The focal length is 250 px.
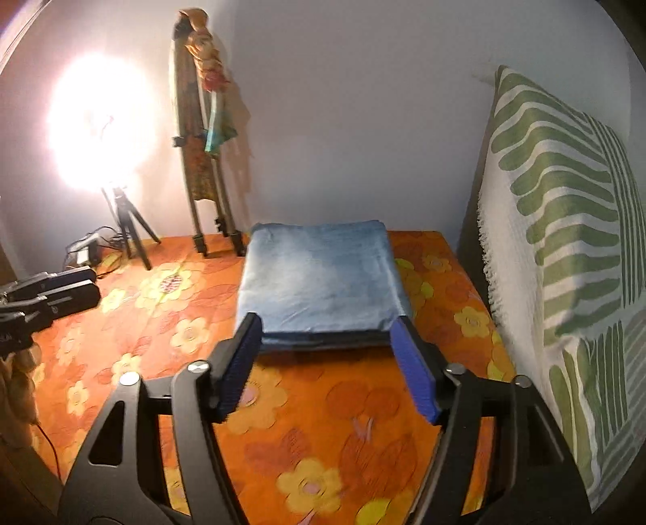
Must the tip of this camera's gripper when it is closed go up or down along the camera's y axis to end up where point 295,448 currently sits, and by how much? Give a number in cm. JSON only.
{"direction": "down", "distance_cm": 16.9}

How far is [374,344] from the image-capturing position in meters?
0.304

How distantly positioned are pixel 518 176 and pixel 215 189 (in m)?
0.599

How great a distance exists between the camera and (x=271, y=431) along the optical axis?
9.01 inches

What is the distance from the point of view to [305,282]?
37.3 centimetres

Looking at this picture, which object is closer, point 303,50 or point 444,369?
point 444,369

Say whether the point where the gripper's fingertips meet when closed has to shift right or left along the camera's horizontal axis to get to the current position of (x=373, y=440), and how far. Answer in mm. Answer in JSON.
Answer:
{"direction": "right", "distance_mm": 53}

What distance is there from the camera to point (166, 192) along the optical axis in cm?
49.8

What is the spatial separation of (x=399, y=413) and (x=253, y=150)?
505 millimetres

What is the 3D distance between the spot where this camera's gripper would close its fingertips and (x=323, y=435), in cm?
18.5

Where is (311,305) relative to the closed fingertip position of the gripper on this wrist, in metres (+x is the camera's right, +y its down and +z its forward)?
(-0.019, 0.027, 0.211)

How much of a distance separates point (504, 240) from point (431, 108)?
29.1 centimetres

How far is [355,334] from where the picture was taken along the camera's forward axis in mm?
301

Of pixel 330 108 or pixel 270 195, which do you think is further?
pixel 270 195

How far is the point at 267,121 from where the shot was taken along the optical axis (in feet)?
1.364

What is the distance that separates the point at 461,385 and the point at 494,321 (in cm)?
40.4

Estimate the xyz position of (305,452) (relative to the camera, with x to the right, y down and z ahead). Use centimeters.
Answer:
(-2.1, 20.7, 20.9)

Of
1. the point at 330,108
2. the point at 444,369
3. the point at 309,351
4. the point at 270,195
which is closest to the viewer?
the point at 444,369

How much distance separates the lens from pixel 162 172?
466mm

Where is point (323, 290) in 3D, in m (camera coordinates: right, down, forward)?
(-0.001, 0.046, 0.361)

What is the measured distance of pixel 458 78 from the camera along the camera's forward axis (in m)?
0.339

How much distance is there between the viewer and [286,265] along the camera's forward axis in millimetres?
401

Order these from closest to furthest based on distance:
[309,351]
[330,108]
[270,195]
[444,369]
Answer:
[444,369]
[309,351]
[330,108]
[270,195]

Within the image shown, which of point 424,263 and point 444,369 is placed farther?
point 424,263

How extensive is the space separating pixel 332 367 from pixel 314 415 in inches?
2.76

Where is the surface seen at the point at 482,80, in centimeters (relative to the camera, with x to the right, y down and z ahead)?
(32.0, -36.3, 33.0)

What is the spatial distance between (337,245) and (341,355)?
0.629 feet
